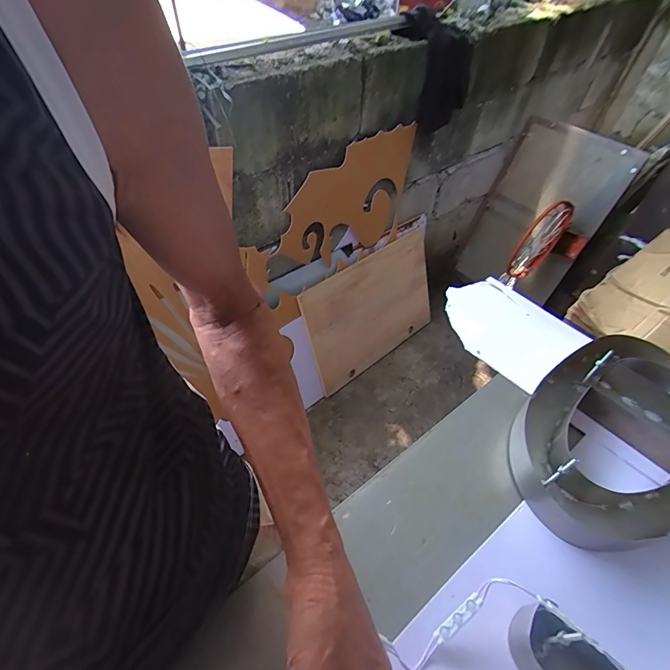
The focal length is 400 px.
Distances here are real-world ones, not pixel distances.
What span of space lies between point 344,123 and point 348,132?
1.15 inches

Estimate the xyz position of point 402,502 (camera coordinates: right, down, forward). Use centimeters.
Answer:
(8.2, 20.3, 47.9)

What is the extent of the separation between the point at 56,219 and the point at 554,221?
4.995 ft

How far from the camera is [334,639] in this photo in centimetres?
24.3

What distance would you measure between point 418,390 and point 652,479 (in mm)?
1004

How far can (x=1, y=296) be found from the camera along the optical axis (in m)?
0.154

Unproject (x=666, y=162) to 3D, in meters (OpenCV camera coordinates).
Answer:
(1.208, -0.629, 1.442)

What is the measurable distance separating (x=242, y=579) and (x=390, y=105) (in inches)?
45.64

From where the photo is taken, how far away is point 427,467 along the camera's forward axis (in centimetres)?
50.3

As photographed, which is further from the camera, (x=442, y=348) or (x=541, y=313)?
(x=442, y=348)

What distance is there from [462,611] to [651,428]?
35.1 centimetres

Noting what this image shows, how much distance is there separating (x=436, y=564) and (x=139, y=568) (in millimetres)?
320

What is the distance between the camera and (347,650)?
0.805ft

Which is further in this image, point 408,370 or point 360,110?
point 408,370

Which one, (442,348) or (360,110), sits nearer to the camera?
(360,110)

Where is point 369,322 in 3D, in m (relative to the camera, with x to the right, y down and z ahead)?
(0.131, -0.045, 1.489)

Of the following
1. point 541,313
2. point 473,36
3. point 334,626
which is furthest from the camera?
point 473,36

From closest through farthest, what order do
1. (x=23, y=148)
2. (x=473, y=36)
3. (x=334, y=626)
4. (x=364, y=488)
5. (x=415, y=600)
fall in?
(x=23, y=148)
(x=334, y=626)
(x=415, y=600)
(x=364, y=488)
(x=473, y=36)

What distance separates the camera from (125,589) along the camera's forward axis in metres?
0.234

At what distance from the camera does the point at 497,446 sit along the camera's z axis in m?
0.529

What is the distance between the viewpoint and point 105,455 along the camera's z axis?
0.769ft

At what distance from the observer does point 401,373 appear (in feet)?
5.115

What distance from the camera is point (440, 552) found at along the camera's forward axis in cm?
44.3
